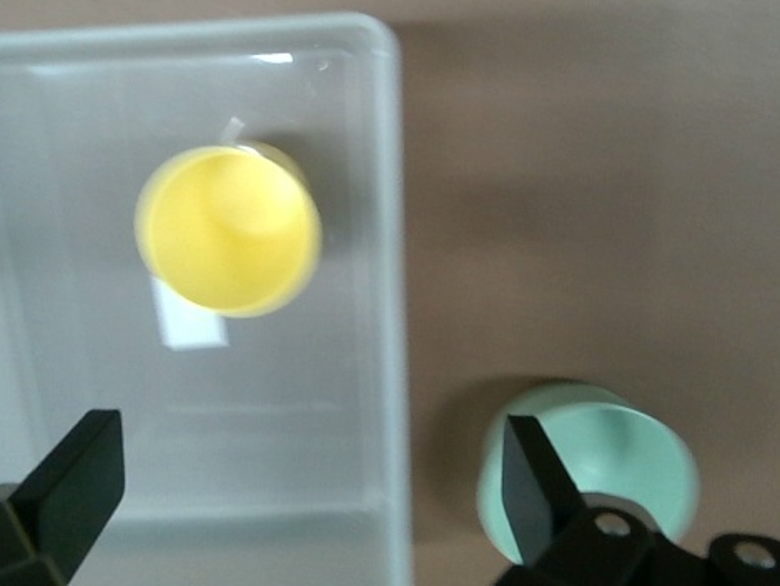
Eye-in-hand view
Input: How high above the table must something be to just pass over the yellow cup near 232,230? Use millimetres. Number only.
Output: 82
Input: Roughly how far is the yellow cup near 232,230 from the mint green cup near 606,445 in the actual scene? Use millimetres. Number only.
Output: 271
